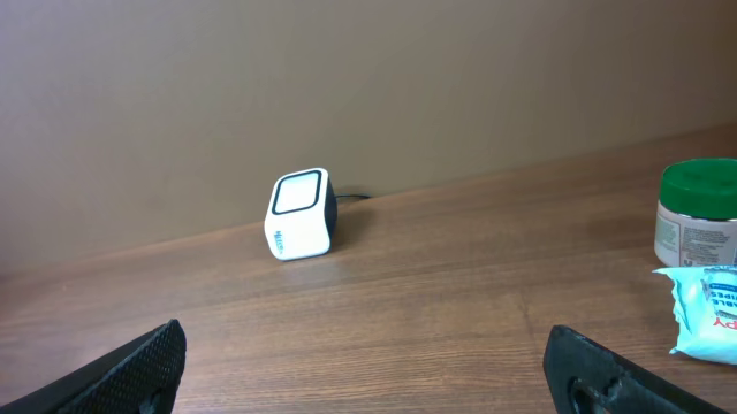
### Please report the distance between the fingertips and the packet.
29.3 cm

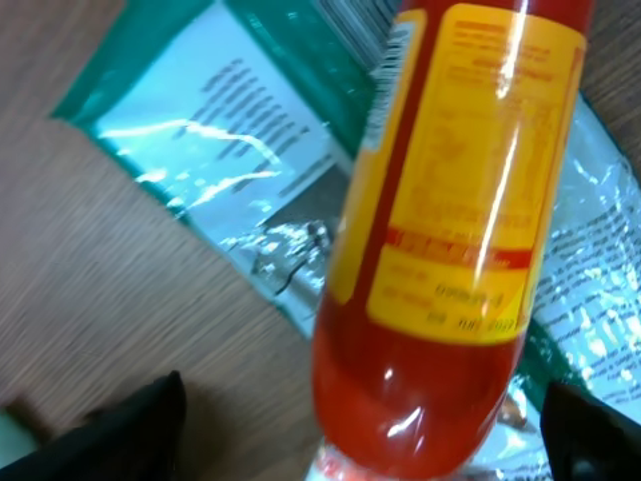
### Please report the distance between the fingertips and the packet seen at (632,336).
10.7 cm

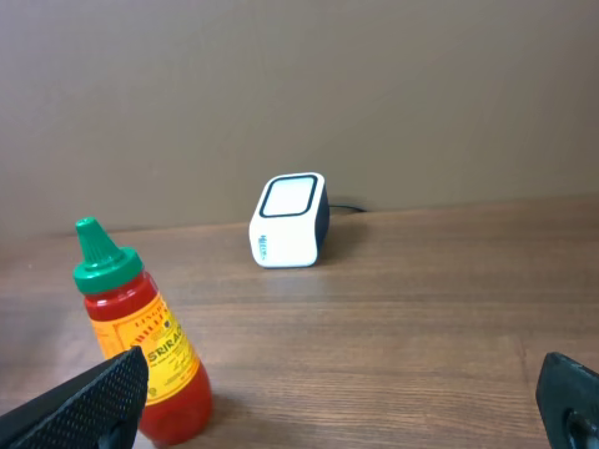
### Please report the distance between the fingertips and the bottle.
22.0 cm

